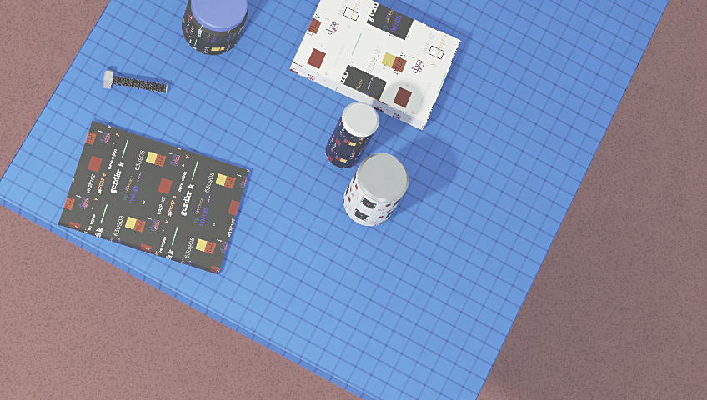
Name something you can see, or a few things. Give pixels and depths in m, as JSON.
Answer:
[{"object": "can", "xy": [375, 189], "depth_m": 3.058}]

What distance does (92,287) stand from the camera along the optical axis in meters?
3.744

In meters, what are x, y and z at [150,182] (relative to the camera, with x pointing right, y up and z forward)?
(-0.287, 0.025, 3.097)

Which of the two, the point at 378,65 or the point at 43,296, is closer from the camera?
the point at 378,65

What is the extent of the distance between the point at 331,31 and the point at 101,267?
0.766 m

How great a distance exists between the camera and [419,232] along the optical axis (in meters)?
3.168

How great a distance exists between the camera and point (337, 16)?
3.228m

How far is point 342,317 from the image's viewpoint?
310.1 centimetres

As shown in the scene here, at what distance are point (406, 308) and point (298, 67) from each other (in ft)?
1.276

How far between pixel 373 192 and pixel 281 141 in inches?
7.60

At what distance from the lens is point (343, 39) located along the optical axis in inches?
126.66

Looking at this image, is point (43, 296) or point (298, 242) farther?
point (43, 296)

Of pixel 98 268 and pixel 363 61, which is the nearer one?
pixel 363 61

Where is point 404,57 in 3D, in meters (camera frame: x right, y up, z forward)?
(0.076, 0.210, 3.227)

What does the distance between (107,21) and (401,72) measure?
43.7cm

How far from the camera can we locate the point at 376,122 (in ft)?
10.062

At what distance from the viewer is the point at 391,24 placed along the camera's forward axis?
3.241 m

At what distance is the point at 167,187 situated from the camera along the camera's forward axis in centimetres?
310.0
